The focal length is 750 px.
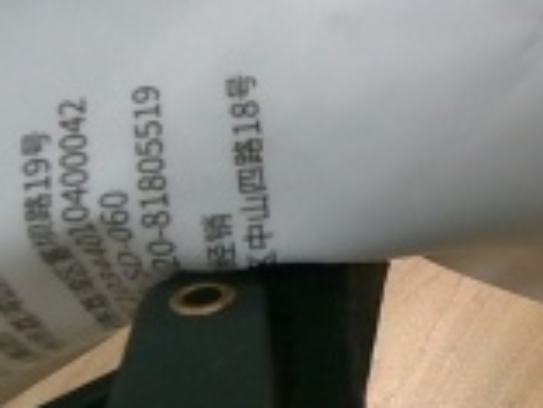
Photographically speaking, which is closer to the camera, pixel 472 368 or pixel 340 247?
pixel 340 247

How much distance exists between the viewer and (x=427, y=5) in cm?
6.0

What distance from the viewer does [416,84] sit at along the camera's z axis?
61 millimetres

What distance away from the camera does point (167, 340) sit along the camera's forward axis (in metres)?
0.061

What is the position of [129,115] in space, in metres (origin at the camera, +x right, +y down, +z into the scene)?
(-0.011, -0.007, 0.066)

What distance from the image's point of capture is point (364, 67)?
0.202 ft

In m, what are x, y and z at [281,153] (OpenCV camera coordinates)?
(0.001, -0.004, 0.064)

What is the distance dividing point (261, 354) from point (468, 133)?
25mm

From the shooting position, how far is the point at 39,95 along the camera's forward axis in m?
0.067

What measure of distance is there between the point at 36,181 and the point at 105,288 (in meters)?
0.012

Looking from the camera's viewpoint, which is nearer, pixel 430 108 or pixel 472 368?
pixel 430 108

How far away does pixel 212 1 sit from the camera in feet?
0.211

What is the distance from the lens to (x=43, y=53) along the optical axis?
0.067 m

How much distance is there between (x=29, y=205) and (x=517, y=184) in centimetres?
4.1

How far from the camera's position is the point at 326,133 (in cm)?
6.3

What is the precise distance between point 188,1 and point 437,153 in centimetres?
2.5

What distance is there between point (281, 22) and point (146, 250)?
2.3cm

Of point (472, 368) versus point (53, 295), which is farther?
point (472, 368)

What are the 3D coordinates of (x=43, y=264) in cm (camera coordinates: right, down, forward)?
(-1.9, 0.5, 7.1)

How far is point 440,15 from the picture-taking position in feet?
0.198

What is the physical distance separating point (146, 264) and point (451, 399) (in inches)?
6.09
